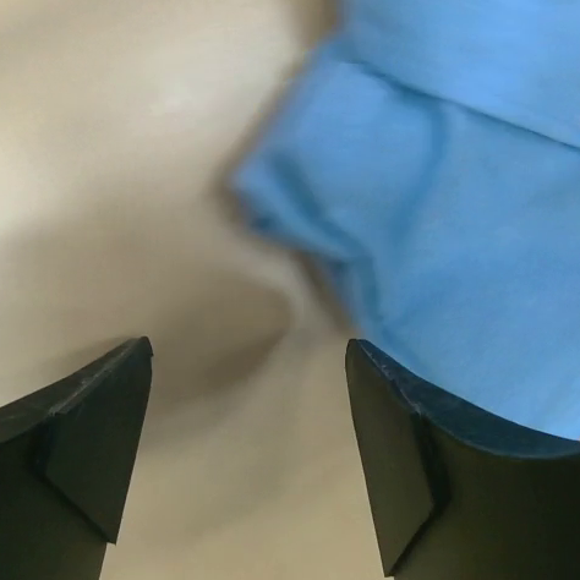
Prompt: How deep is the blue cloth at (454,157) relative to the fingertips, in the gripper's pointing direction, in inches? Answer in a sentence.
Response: Ignoring sideways offset, the blue cloth at (454,157) is ahead of the fingertips along the approach axis by 2.1 inches.

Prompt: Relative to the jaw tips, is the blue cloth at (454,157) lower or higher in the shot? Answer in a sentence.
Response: The blue cloth at (454,157) is higher in the shot.

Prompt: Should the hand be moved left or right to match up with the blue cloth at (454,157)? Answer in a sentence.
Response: For alignment with the blue cloth at (454,157), the direction of travel is right.

